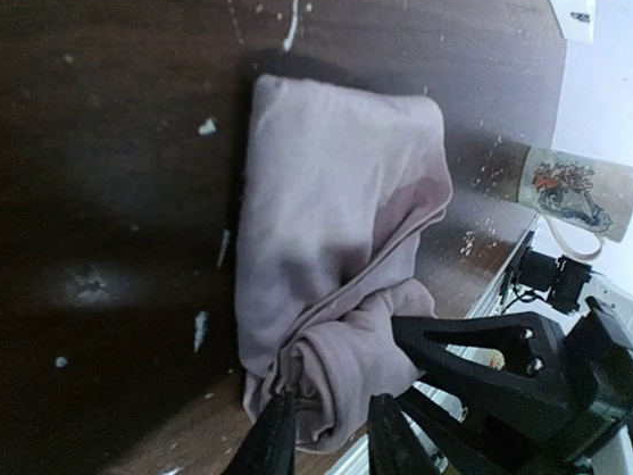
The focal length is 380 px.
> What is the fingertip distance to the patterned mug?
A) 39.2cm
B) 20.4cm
A
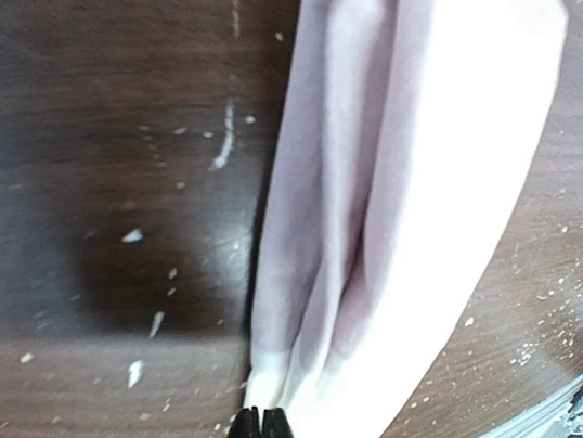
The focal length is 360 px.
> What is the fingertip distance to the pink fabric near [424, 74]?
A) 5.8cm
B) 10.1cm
B
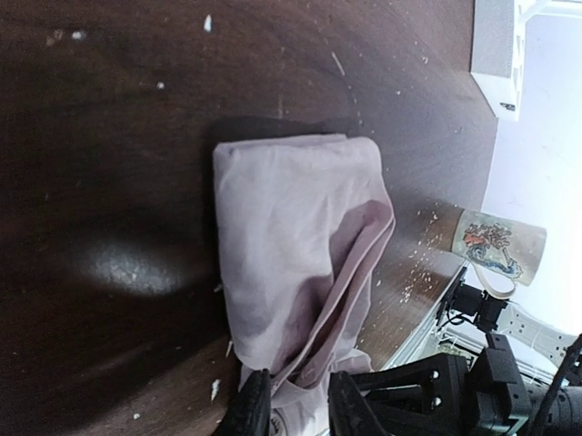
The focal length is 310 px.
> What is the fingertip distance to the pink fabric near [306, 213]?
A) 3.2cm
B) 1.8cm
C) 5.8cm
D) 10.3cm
C
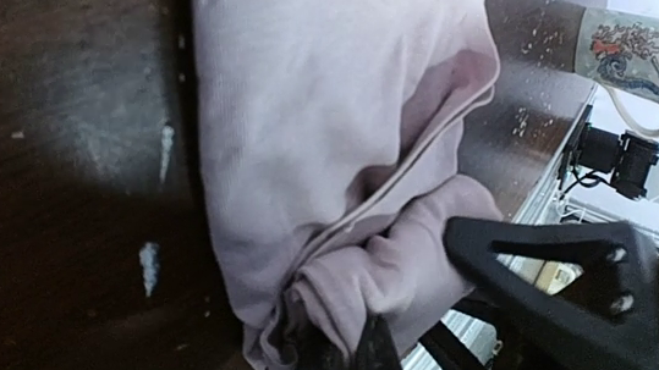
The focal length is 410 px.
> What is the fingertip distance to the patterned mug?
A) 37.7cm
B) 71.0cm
A
